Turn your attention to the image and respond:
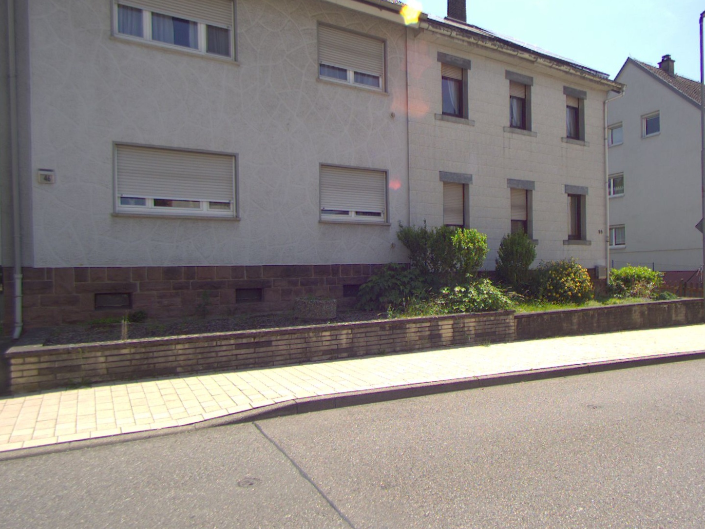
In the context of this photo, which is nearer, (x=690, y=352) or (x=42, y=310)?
(x=690, y=352)

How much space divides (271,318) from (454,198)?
6626 millimetres

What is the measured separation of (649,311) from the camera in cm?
1152

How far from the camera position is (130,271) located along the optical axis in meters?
9.02

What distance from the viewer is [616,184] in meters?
25.8

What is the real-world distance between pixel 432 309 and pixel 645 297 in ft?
21.4

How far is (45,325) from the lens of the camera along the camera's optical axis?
26.8 feet

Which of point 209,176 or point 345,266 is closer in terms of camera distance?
point 209,176

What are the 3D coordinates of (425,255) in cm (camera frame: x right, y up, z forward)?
(171, 21, 1117)

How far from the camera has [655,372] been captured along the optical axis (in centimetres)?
654

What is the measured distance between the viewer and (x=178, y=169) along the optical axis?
9553mm

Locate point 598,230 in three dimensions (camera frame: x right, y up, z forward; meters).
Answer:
(8.18, 1.09, 15.51)

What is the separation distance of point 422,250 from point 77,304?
22.8 feet

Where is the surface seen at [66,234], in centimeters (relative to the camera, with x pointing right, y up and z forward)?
(-493, 49, 859)

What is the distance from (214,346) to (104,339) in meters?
1.51

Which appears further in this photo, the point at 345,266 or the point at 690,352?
the point at 345,266

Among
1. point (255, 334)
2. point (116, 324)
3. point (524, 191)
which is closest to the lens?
point (255, 334)

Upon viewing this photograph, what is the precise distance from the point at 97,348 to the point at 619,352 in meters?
7.48

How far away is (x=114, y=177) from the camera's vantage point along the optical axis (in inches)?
355

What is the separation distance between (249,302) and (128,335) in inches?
129

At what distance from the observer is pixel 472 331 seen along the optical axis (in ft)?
28.6

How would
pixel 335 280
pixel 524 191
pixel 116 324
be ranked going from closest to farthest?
pixel 116 324 → pixel 335 280 → pixel 524 191

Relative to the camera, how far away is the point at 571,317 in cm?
1011
